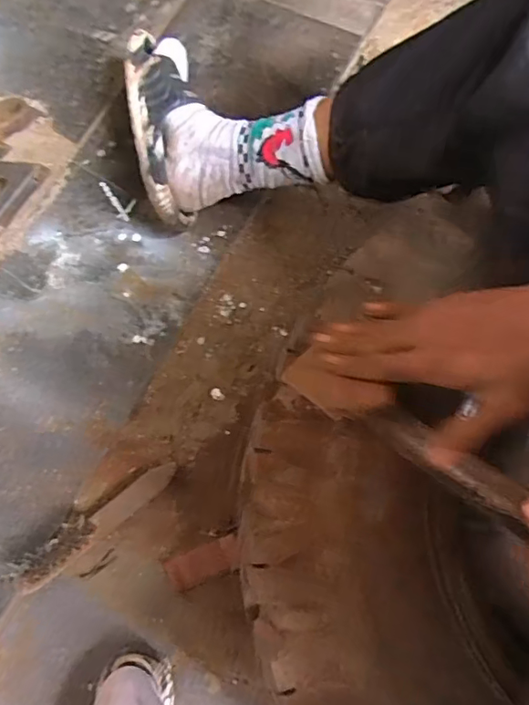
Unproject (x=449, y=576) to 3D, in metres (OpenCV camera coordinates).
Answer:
(0.157, 0.193, 0.439)

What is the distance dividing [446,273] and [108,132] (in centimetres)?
53.7

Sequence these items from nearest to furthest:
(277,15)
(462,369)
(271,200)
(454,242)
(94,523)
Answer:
(462,369) < (454,242) < (94,523) < (271,200) < (277,15)

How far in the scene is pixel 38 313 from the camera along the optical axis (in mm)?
692

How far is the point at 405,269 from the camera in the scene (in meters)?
0.514

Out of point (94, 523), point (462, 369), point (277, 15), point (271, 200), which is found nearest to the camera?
point (462, 369)

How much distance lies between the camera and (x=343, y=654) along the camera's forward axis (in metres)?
0.402

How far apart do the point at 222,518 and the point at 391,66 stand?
1.719 ft

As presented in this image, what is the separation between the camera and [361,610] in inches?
16.15

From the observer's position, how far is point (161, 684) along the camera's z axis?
540 millimetres

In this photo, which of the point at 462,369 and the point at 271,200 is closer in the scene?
the point at 462,369

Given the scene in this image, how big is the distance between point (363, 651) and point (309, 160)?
503mm

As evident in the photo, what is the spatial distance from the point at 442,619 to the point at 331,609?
0.302 feet

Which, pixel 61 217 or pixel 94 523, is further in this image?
pixel 61 217

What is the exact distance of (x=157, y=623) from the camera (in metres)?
0.579

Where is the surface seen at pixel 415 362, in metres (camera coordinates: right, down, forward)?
(0.111, 0.009, 0.391)

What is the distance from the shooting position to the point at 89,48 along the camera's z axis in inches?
32.23

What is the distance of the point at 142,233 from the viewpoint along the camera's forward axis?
0.730 metres

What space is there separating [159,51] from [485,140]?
433mm

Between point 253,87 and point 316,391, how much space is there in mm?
567

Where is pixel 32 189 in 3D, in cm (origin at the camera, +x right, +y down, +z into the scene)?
(-33.3, -23.1, 74.3)

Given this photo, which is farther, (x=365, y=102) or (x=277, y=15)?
(x=277, y=15)

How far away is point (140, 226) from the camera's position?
733 millimetres
